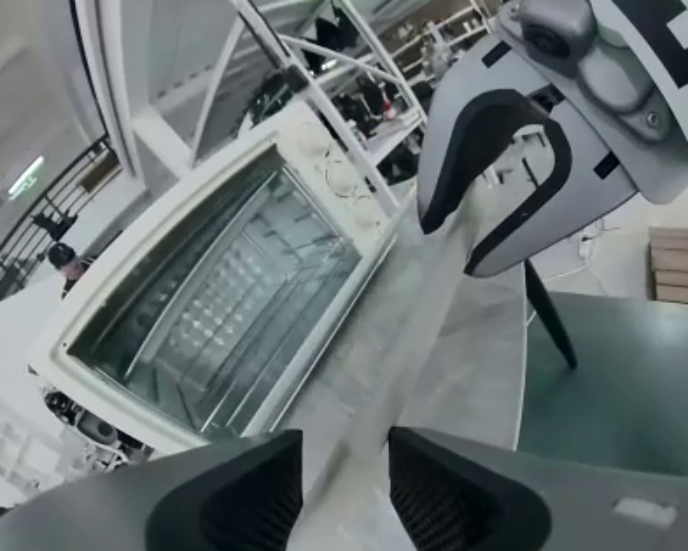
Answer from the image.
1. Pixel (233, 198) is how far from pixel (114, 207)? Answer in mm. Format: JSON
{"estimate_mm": 5143}
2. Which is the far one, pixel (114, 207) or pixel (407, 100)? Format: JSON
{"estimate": "pixel (114, 207)"}
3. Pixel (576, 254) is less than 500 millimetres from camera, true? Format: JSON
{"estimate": false}
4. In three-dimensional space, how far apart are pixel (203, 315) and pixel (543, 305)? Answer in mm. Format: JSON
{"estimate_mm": 756}
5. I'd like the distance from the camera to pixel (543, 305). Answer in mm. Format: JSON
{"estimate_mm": 554}
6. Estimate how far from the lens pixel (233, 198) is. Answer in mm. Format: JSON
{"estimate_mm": 295}
